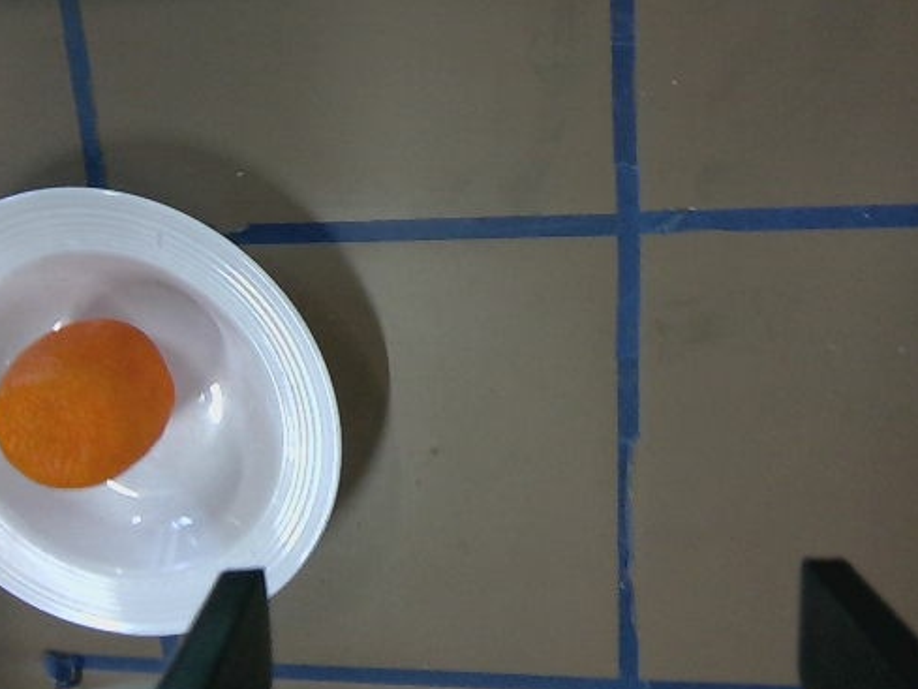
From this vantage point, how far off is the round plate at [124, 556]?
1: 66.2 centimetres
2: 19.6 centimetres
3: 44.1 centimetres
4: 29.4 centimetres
3: 44.1 centimetres

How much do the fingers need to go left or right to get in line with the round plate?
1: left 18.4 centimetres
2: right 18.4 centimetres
1: left 18.4 centimetres

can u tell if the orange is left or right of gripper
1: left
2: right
1: left

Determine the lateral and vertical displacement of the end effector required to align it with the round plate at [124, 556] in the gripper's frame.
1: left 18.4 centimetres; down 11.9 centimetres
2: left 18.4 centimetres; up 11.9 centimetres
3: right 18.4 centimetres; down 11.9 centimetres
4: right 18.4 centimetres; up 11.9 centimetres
1: left 18.4 centimetres; down 11.9 centimetres

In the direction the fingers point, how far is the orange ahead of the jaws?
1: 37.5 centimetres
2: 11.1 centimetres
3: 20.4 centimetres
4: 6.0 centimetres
3: 20.4 centimetres

